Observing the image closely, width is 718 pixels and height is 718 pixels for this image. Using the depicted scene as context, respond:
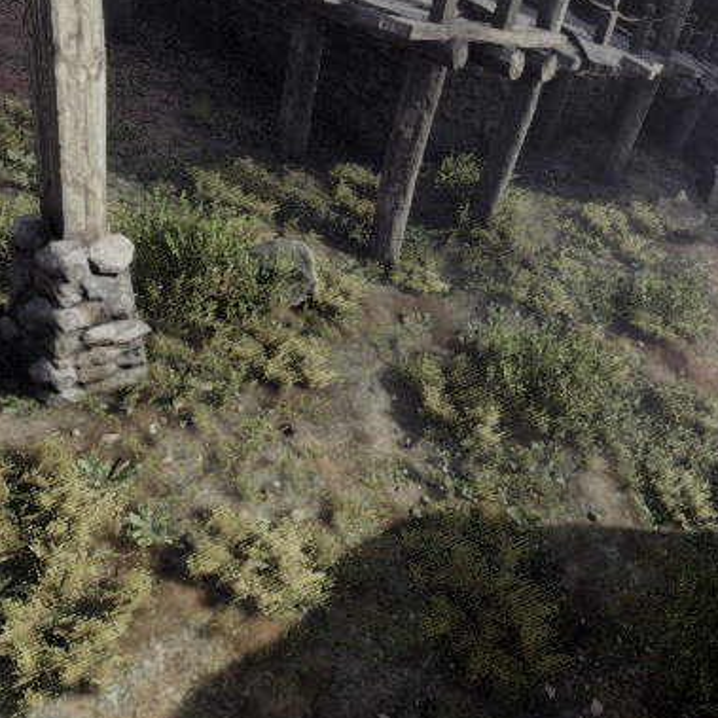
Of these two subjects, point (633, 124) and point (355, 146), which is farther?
point (633, 124)

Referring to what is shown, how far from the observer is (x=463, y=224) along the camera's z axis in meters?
9.81

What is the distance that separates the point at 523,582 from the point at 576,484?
1.52 metres

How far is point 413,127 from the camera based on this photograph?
7415 millimetres

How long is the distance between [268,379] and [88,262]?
192 cm

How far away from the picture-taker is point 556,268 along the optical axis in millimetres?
9483

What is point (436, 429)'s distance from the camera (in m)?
6.27

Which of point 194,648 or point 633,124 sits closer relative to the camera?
point 194,648

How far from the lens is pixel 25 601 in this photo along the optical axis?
355 centimetres

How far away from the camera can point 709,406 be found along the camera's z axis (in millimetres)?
7157

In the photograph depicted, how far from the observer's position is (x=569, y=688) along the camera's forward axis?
4504mm

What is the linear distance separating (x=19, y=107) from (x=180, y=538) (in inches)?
244

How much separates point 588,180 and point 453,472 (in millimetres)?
9644

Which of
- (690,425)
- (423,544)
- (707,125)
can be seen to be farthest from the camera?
(707,125)

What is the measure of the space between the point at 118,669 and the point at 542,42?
27.0 ft

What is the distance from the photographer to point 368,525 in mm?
5121

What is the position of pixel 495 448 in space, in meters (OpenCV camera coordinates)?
(1.48, 0.96, 6.32)

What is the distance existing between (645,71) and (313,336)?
7.44 meters

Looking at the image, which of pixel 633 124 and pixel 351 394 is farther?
pixel 633 124

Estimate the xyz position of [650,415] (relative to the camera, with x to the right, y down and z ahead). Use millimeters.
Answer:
(3629, 707, 7043)

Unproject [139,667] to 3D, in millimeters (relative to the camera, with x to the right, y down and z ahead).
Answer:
(-1219, 1763, 3616)

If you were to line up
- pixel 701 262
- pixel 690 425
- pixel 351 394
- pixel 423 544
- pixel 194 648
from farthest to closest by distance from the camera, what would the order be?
pixel 701 262 > pixel 690 425 > pixel 351 394 > pixel 423 544 > pixel 194 648

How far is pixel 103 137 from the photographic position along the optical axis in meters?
4.15
